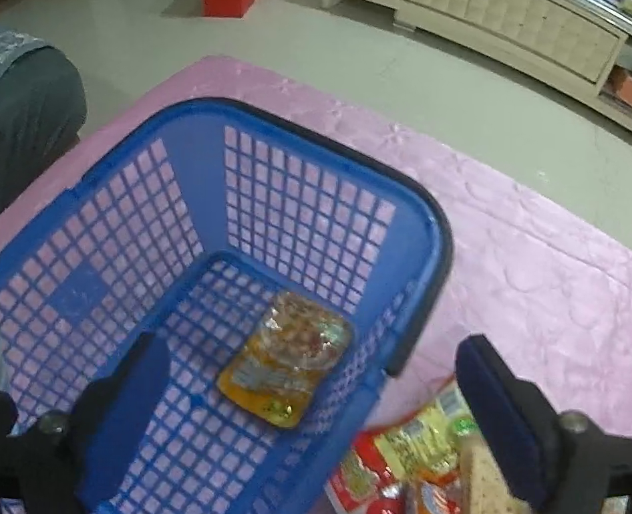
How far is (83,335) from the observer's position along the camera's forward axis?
23.5cm

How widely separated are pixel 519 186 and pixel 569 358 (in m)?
0.19

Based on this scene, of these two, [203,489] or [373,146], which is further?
[373,146]

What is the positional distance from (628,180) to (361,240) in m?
1.33

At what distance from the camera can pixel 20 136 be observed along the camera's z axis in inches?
19.71

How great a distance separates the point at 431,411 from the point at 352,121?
30.1 cm

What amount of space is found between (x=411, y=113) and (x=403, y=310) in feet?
3.56

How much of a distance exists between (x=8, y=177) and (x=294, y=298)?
540mm

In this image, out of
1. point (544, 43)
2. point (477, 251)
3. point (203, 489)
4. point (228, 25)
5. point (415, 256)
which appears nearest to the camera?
point (415, 256)

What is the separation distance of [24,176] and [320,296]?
56.1cm

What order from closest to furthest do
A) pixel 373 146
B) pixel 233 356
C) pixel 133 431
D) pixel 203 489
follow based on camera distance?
pixel 133 431
pixel 203 489
pixel 233 356
pixel 373 146

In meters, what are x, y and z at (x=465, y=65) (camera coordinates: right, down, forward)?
(0.545, -0.682, 1.294)

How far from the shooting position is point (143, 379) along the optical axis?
97 millimetres

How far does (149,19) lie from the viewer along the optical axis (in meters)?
1.40

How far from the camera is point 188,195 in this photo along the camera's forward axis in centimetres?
26.8

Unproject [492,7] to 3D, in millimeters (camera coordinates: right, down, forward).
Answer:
(623, -856, 1133)

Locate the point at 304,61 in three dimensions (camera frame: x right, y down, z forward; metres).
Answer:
(-0.038, -0.644, 1.243)

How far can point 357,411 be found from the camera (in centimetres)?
14.4

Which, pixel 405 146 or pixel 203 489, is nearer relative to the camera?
pixel 203 489

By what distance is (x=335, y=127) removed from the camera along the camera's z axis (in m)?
0.41

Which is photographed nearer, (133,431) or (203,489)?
(133,431)

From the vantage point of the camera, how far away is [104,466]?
0.07 metres

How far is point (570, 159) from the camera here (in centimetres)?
108.5
